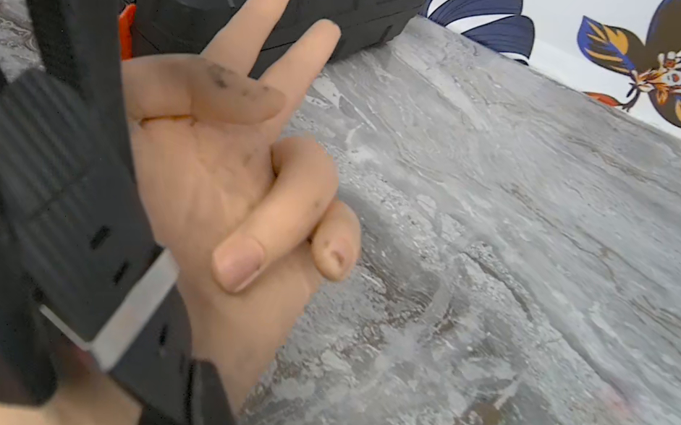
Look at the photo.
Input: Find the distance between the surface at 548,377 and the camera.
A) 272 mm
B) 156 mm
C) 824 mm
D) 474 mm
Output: A) 272 mm
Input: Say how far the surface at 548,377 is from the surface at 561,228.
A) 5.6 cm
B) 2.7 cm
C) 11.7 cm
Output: C) 11.7 cm
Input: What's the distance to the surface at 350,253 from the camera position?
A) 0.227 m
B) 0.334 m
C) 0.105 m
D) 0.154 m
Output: D) 0.154 m
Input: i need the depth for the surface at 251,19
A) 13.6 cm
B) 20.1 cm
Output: B) 20.1 cm
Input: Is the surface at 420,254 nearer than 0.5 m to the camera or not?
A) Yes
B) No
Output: A) Yes
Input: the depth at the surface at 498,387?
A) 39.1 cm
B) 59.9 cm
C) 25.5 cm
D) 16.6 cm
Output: C) 25.5 cm
